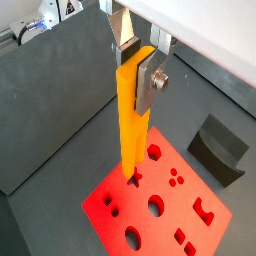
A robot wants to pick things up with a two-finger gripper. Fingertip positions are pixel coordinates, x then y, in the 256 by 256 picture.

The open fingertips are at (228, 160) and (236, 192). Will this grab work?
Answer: Yes

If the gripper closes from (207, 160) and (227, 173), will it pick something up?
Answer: No

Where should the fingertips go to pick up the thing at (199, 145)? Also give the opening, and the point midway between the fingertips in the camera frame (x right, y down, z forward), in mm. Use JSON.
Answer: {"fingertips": [[218, 151], [228, 189]], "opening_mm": 75, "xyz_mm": [240, 74, 380]}

